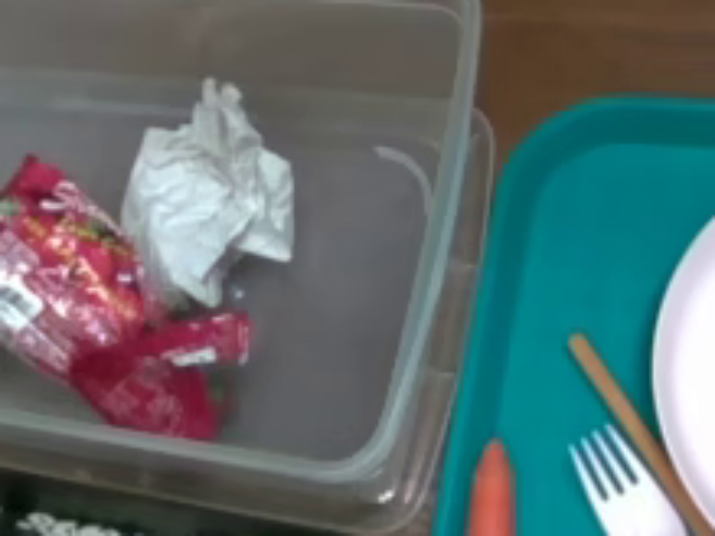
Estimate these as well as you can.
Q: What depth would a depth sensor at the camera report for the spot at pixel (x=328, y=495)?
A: 38.5 cm
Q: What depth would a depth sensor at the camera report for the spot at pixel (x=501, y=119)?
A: 47.3 cm
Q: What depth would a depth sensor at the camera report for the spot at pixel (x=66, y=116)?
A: 49.7 cm
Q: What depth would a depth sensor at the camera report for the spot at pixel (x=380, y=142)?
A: 47.0 cm
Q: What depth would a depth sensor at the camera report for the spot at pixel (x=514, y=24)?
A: 49.2 cm
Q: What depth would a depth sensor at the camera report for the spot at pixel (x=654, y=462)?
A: 39.6 cm
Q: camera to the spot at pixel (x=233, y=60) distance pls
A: 45.4 cm
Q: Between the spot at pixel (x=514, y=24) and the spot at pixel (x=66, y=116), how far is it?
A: 20.7 cm
